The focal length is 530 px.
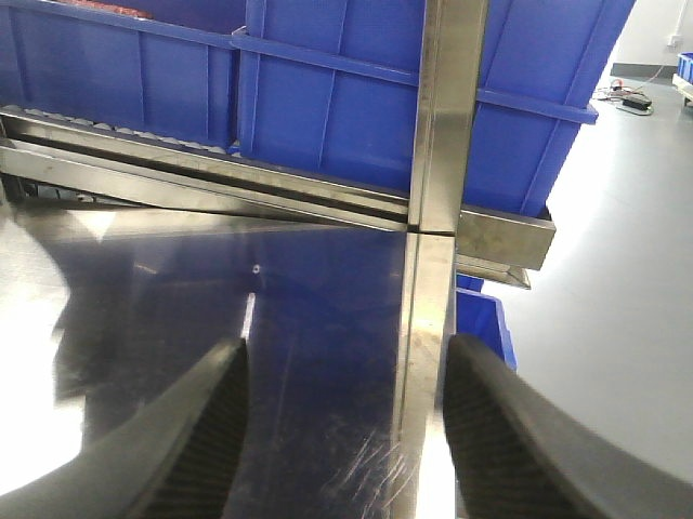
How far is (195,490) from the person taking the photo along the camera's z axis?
3.22 inches

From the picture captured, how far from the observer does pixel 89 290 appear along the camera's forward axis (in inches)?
22.04

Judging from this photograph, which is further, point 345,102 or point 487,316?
point 487,316

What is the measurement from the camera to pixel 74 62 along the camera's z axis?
2.620ft

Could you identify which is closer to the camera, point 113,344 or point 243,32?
point 113,344

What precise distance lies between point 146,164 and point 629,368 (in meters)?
1.472

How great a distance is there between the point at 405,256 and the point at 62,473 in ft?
1.899

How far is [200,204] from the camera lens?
0.724 meters

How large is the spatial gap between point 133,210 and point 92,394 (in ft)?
1.109

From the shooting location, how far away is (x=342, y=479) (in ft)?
1.232

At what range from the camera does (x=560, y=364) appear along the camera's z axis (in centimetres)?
157.2

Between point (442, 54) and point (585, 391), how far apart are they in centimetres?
123.0

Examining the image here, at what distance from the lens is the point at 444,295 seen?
56.5 centimetres

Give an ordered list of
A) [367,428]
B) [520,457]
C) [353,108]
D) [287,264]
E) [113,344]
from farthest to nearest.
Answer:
[353,108] → [287,264] → [113,344] → [367,428] → [520,457]

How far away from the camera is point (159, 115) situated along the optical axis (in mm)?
820

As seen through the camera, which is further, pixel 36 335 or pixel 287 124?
pixel 287 124

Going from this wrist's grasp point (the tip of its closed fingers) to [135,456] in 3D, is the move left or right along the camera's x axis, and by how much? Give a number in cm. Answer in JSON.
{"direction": "left", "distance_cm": 2.8}

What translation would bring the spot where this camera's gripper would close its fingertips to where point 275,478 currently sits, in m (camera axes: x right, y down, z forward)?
(-0.050, 0.134, 0.256)

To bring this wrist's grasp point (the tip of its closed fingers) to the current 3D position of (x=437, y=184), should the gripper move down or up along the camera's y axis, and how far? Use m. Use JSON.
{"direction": "up", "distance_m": 0.101}

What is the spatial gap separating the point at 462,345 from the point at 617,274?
2.126m

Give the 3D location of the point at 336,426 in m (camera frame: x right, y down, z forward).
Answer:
(-0.009, 0.142, 0.415)

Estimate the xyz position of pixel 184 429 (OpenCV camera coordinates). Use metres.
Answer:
(-0.024, 0.028, 0.079)

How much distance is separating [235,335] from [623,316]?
1.643 metres

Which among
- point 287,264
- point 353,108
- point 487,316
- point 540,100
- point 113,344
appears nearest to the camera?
point 113,344

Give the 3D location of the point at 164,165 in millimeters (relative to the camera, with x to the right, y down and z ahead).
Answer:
(-257, -108, 754)

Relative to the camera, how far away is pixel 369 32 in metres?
0.670

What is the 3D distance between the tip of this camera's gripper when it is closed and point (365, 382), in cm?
34.7
